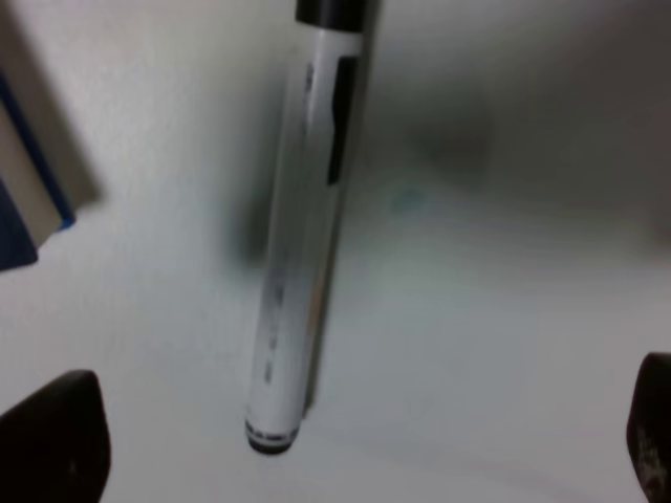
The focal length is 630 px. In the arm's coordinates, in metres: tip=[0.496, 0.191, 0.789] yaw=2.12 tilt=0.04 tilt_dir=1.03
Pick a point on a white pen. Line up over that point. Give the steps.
White pen: pixel (329, 25)
Going straight down, the gripper lands at: (350, 296)
Offset right in the image ≈ -0.005 m
Offset up in the image ≈ 0.067 m
Image right, in the arm's axes = (cos(yaw), sin(yaw)) = (cos(2.12), sin(2.12)) = (-0.522, 0.853)
Image up, in the arm's axes = (-sin(yaw), cos(yaw)) = (-0.853, -0.522)
Move = offset right * image right + offset up * image up = -0.005 * (-0.522, 0.853) + 0.067 * (-0.853, -0.522) = (-0.055, -0.039) m
New position = tip + move = (0.496, 0.191) + (-0.055, -0.039) = (0.441, 0.152) m
Distance to move = sqrt((-0.055)^2 + (-0.039)^2) = 0.067 m
Lined up before the move (within 0.02 m)? 0.067 >= 0.02, so no
